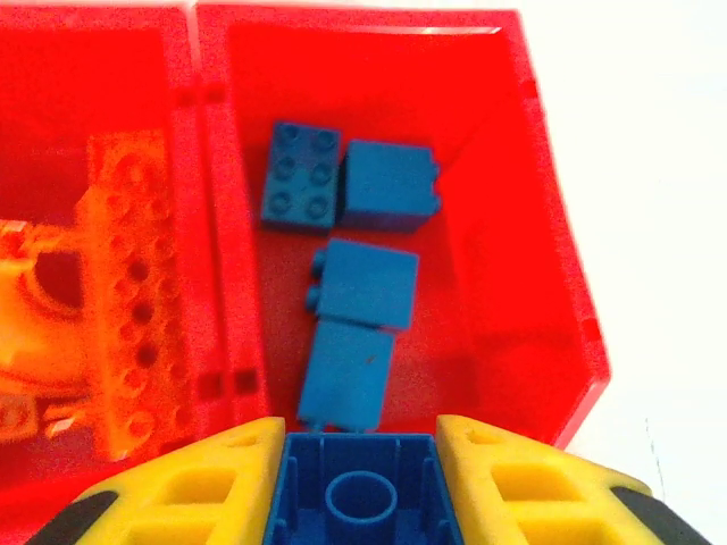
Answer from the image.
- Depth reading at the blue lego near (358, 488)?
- 7.8 cm
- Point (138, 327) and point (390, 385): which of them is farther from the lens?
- point (390, 385)
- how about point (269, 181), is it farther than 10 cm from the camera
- yes
